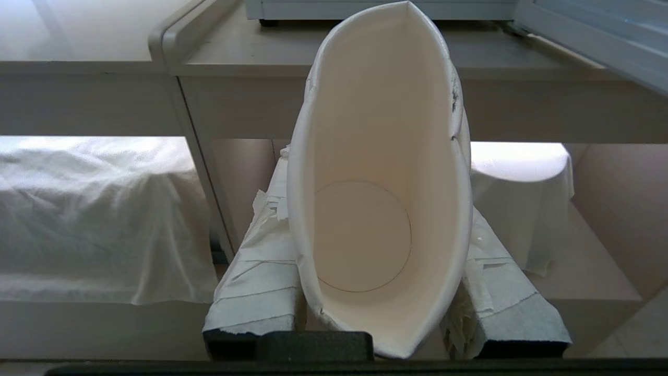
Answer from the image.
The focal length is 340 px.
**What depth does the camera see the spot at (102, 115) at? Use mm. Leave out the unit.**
432

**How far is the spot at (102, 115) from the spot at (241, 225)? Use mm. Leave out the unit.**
275

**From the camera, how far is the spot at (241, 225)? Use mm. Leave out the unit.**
614

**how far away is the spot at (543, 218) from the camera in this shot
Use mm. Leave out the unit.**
646

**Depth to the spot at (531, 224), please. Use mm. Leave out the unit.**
639

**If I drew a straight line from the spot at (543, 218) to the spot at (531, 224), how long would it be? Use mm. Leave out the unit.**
31

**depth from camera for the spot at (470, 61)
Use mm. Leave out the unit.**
386

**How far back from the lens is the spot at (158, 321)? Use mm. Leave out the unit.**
814

